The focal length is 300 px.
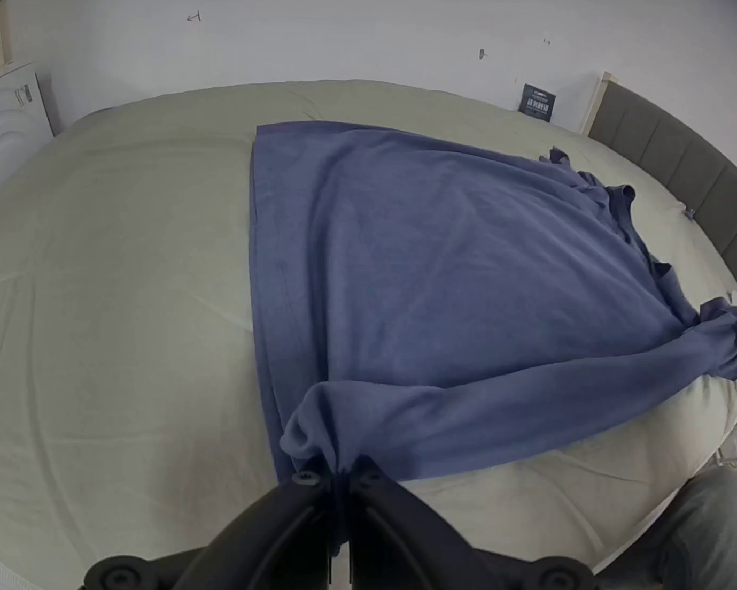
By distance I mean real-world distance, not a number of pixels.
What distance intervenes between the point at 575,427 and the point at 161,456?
265 mm

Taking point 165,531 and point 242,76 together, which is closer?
point 165,531

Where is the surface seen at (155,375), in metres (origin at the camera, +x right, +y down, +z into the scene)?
(-0.134, 0.048, 0.156)

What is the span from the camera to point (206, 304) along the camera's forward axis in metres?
0.196

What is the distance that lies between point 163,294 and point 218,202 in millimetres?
122

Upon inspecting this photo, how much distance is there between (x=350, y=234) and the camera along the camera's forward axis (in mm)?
249

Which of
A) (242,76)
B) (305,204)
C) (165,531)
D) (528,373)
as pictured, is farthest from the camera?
(242,76)

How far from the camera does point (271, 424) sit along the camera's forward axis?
5.90 inches

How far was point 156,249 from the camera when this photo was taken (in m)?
0.225

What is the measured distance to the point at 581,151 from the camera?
71.9 centimetres

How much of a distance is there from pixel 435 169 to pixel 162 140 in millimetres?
436

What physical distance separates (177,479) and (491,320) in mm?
230

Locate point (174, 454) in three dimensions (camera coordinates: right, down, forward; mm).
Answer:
(-107, 87, 130)

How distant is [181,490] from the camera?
118 mm

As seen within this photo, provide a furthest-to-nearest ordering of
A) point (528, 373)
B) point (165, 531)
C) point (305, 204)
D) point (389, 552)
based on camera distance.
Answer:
1. point (305, 204)
2. point (528, 373)
3. point (165, 531)
4. point (389, 552)

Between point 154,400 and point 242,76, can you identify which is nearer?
point 154,400

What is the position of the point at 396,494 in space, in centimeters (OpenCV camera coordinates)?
(0.9, 5.7, 7.5)

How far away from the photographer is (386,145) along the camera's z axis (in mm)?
378

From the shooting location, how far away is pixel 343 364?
0.171m

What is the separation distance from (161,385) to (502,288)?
0.260 m

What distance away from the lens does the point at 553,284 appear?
0.252 m

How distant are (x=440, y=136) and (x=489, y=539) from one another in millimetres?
551

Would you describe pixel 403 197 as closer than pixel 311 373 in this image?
No
